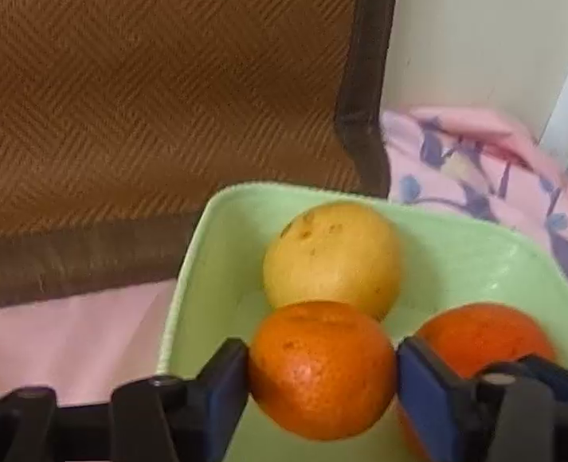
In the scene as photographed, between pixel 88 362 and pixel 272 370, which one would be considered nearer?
pixel 272 370

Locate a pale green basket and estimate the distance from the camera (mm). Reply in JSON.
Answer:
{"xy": [548, 283], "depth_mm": 269}

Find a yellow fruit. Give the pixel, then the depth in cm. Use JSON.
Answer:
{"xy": [332, 260], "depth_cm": 24.6}

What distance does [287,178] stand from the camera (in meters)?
0.378

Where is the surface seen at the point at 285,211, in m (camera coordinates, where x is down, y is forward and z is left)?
(-0.010, 0.295, -0.001)

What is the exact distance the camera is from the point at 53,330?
9.98 inches

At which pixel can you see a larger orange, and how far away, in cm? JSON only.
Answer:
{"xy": [486, 340], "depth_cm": 19.8}

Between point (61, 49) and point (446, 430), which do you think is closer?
point (446, 430)

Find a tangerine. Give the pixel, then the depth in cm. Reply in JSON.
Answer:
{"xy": [322, 370], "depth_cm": 13.8}

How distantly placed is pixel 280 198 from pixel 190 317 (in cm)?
9.6

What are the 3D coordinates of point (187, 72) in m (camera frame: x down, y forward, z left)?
(-0.091, 0.332, 0.056)

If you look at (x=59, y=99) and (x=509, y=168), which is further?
(x=509, y=168)

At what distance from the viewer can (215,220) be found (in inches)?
10.49

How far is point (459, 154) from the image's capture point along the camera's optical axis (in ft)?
1.426

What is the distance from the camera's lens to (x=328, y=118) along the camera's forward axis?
398 millimetres

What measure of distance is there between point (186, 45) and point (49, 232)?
0.126 metres

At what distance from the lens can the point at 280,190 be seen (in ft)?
0.959

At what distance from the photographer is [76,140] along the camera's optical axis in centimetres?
32.2

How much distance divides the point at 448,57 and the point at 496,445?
415 millimetres

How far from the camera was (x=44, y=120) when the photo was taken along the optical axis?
307mm

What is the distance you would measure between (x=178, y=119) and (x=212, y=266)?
130 mm
